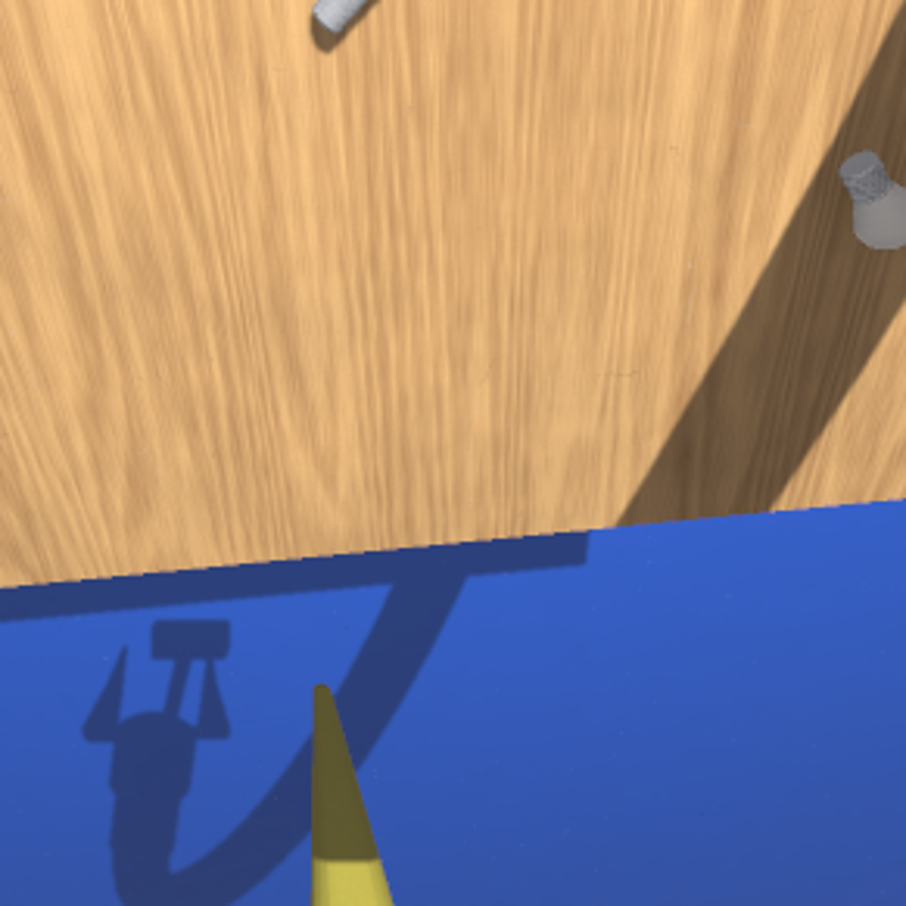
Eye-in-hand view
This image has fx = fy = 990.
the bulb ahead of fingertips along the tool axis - 262 millimeters.
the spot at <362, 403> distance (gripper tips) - 320 millimeters.
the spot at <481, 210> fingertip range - 300 millimeters.
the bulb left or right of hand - Right.
